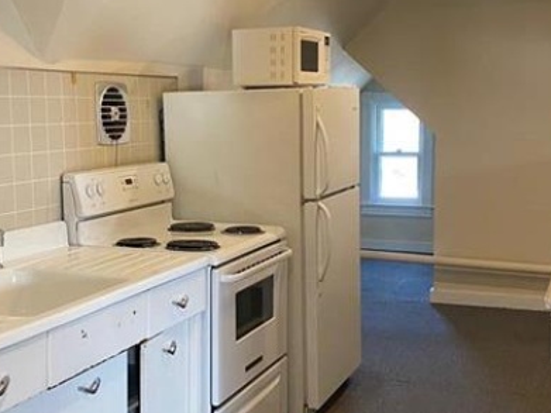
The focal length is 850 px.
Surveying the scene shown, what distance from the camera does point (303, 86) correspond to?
3.84m

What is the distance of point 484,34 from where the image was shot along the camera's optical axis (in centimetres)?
570

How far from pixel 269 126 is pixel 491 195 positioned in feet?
8.59

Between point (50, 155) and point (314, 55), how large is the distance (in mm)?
1389

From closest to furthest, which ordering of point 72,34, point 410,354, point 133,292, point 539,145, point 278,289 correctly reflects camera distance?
point 133,292 → point 72,34 → point 278,289 → point 410,354 → point 539,145

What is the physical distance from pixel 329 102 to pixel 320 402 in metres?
1.33

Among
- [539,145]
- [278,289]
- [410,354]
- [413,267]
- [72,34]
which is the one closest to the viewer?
[72,34]

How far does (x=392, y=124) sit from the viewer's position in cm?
780

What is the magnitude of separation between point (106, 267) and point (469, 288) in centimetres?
370

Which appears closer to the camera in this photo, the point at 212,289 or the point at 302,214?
the point at 212,289

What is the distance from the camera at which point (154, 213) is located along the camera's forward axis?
12.0ft

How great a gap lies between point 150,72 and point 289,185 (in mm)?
820

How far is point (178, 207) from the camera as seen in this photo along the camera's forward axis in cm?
388

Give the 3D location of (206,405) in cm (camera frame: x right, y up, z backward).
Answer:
(-25, -71, -304)

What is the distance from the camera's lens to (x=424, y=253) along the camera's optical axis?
7.60 metres

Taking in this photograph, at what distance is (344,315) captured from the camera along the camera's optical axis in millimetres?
4063

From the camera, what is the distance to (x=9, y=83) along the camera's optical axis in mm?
2863

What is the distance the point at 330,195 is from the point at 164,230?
2.51 ft

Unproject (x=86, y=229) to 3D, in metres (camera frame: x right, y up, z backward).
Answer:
(-0.72, -0.09, -3.21)

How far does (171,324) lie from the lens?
9.09 feet

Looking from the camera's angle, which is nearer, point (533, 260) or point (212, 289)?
point (212, 289)

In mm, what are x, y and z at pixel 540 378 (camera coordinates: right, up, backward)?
(1348, -876, -4377)

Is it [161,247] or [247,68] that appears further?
[247,68]
